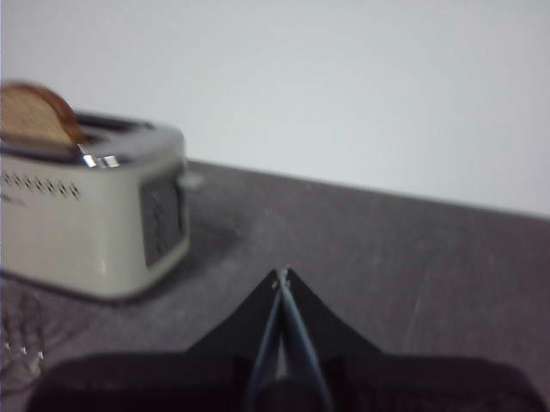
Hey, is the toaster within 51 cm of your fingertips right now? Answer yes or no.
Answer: yes
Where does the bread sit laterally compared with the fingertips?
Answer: 24.2 cm to the left
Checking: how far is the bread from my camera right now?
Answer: approximately 38.5 cm
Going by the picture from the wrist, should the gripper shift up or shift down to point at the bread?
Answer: up
